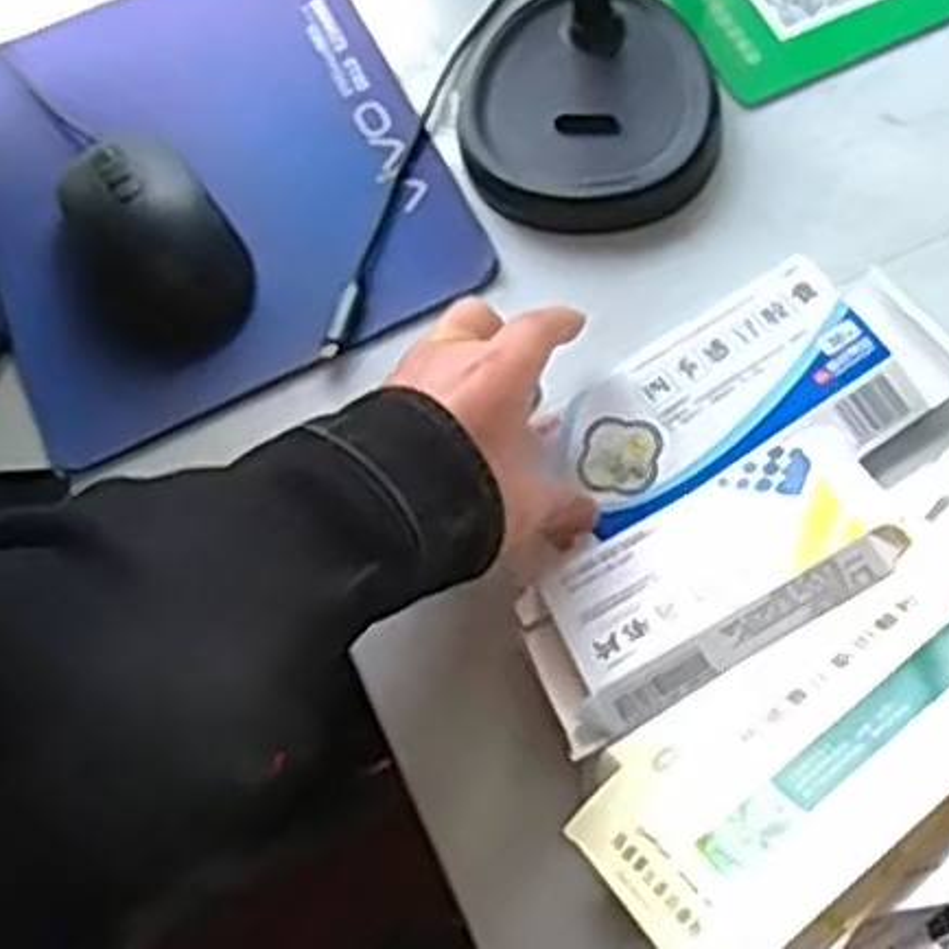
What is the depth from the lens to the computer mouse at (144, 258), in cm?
58.4
